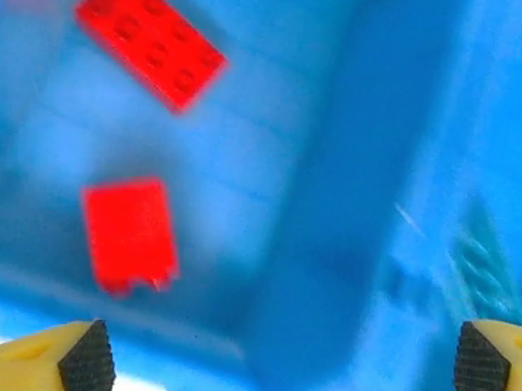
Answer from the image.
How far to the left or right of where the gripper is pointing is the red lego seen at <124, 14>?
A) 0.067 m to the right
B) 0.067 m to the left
B
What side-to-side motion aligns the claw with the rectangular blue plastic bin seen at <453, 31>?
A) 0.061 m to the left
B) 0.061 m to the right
B
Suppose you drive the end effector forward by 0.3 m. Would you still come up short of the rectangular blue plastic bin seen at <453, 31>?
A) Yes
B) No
B
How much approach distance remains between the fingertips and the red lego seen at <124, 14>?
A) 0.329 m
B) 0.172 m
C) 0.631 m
B
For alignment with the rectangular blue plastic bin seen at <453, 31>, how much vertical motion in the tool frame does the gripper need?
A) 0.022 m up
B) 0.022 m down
A
